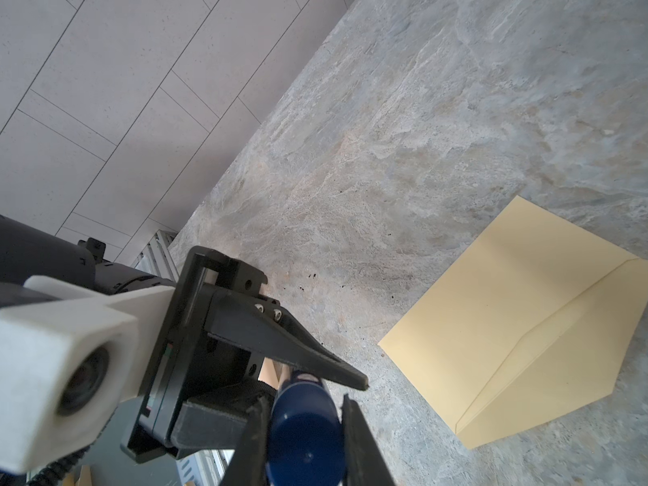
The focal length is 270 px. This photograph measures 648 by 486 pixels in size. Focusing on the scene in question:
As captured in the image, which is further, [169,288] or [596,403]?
[596,403]

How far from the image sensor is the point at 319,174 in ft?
1.551

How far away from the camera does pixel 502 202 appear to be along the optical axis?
12.79 inches

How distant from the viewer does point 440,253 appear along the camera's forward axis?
1.096 ft

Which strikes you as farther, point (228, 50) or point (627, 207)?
point (228, 50)

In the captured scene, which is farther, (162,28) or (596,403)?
(162,28)

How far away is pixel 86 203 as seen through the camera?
1.773ft

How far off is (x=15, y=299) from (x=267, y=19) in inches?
26.68

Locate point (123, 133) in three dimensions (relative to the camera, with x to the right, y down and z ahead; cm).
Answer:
(-39.2, -19.8, 52.4)

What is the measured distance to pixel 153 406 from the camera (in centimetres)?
11.8

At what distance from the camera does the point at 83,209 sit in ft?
1.775

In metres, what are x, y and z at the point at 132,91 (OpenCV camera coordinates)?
(-0.357, -0.262, 0.504)

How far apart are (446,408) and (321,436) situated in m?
0.256

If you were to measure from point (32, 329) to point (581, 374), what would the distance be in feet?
1.163

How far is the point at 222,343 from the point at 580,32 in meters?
0.501

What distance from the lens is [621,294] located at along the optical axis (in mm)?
252

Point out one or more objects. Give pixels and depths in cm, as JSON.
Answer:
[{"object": "dark blue glue stick", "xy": [303, 440], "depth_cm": 7.5}]

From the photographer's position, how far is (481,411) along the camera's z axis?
0.858ft
